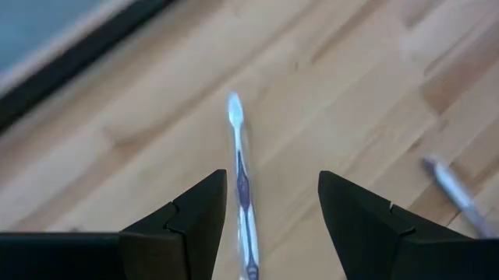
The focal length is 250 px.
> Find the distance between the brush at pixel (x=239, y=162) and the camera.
25.2 cm
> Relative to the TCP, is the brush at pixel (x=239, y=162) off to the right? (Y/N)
N
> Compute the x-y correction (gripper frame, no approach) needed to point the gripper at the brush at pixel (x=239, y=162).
left: 2.2 cm and down: 5.0 cm
